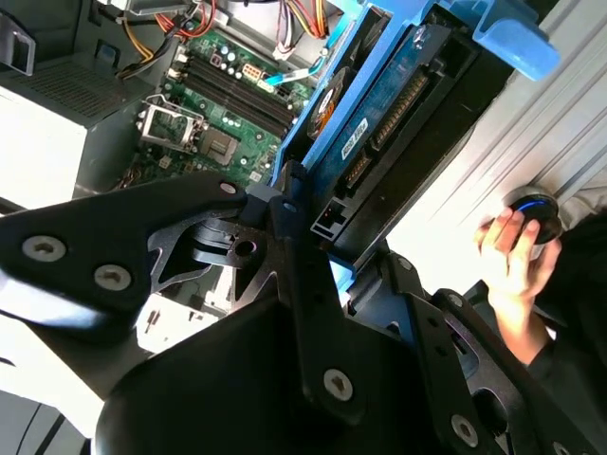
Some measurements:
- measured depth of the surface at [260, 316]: 0.079 m
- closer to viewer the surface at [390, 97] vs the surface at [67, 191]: the surface at [390, 97]
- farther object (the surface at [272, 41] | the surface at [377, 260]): the surface at [272, 41]
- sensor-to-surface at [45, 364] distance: 0.063 m
